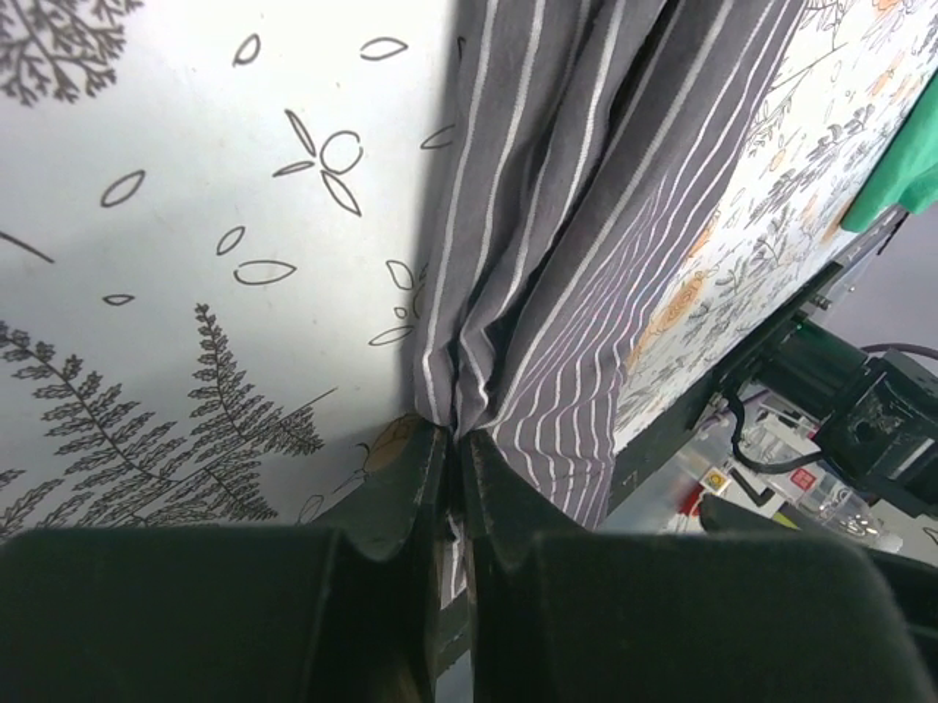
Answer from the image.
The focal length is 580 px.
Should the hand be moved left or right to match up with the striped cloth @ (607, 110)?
My answer: right.

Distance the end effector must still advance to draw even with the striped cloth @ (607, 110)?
1.3 cm from the fingertips.

